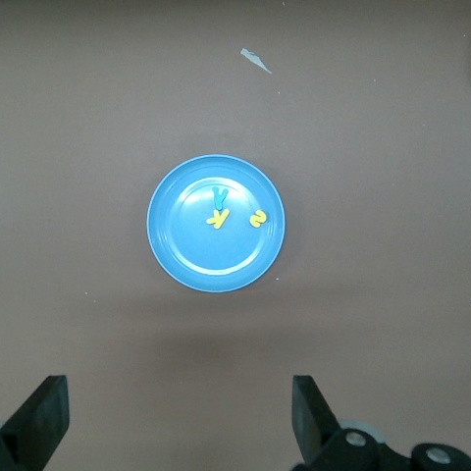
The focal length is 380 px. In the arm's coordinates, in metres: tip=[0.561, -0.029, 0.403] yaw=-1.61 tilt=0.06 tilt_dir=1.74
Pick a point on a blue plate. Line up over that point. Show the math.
Blue plate: pixel (216, 215)
Going straight down, the gripper lands at: (215, 254)
Error right in the picture ≈ 0.002 m
Error up in the picture ≈ 0.057 m
Picture right, in the arm's axes = (cos(yaw), sin(yaw)) = (cos(-1.61), sin(-1.61)) = (-0.039, -0.999)
Picture up, in the arm's axes = (-sin(yaw), cos(yaw)) = (0.999, -0.039)
Move = error right * picture right + error up * picture up = 0.002 * (-0.039, -0.999) + 0.057 * (0.999, -0.039) = (0.057, -0.004) m
Target = tip + move = (0.561, -0.029) + (0.057, -0.004) = (0.618, -0.033) m
Length of the move = sqrt(0.057^2 + (-0.004)^2) = 0.057 m
Lined up before moving (within 0.02 m)? 0.057 >= 0.02, so no
